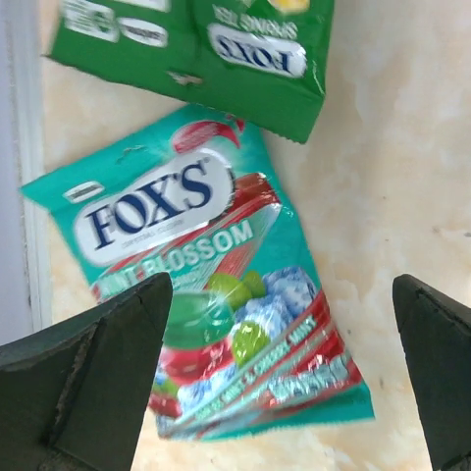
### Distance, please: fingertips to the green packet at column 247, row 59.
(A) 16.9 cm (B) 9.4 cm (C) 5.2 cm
B

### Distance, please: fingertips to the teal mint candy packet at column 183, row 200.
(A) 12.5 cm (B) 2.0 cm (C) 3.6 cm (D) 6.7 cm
D

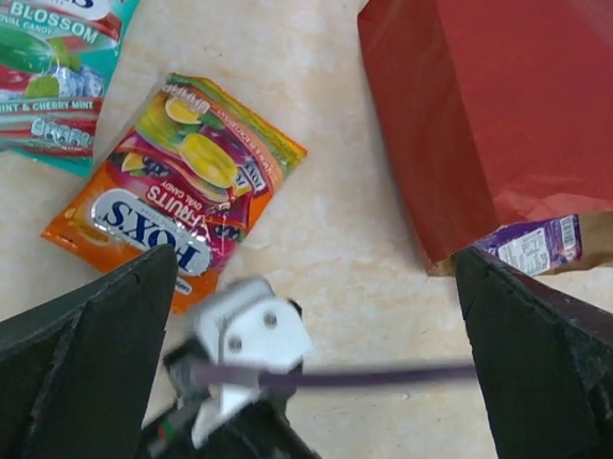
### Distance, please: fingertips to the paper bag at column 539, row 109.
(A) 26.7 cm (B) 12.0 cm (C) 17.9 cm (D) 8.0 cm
A

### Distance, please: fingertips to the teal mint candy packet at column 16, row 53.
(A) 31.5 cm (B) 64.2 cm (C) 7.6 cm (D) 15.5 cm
A

